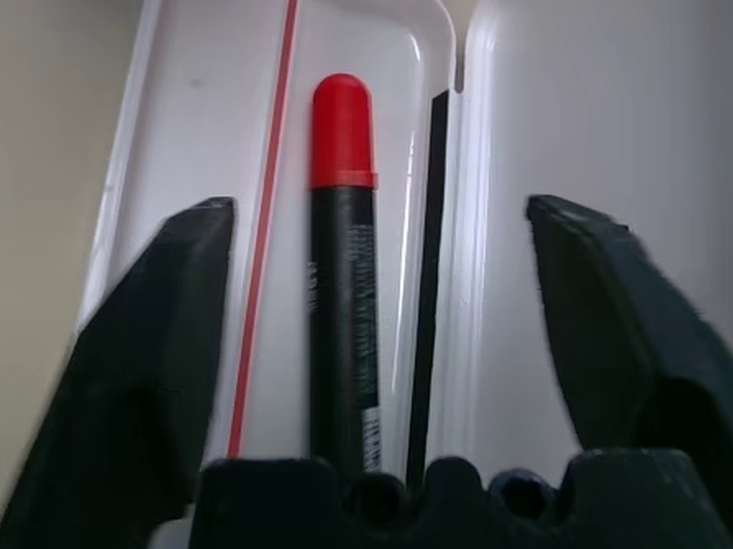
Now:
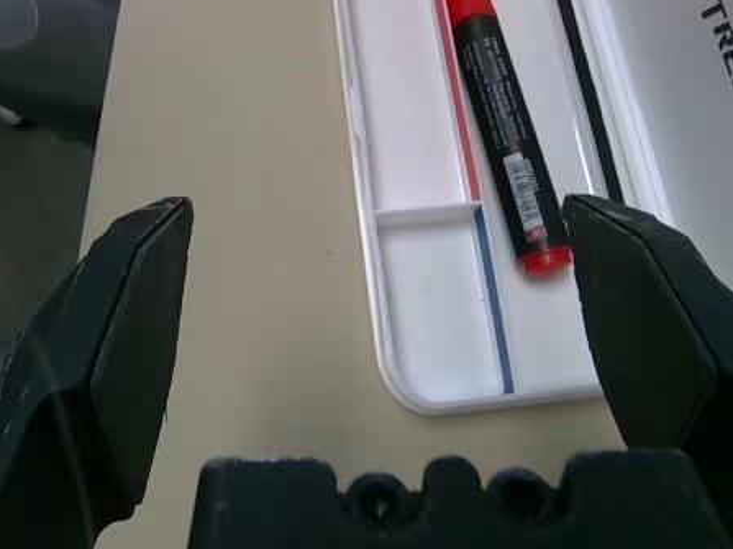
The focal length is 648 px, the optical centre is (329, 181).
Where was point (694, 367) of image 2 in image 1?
on the gripper
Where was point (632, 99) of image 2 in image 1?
[474, 357]
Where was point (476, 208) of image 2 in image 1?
hidden
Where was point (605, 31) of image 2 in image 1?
[471, 251]
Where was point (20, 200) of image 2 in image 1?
out of view
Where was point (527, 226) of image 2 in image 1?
hidden
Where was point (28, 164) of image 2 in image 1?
out of view
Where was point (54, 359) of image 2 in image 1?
on the gripper
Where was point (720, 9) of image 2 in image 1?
hidden
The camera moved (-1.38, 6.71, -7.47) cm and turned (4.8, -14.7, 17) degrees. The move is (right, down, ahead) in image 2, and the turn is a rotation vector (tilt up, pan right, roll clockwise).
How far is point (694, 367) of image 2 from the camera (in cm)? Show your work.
In image 1: it moves with the camera, so can't triangulate
Depth by eye: about 8.0 cm
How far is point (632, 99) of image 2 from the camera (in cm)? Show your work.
In image 1: (474, 357)
Lens distortion: small
Corrected for the turn = (474, 357) rotated by (-4.8, 14.7, -17) degrees = (730, 355)
Disparity in y = 355 - 99 = 256 px
Pixels from centre = 355 - 181 = 174 px
Depth = (focal length * move down - pixels from centre * move ahead) / disparity = (648 * 6.71 - 174 * (-7.47)) / 256 = (4348.08 - (-1299.78)) / 256 = 5647.86 / 256 = 22.1 cm
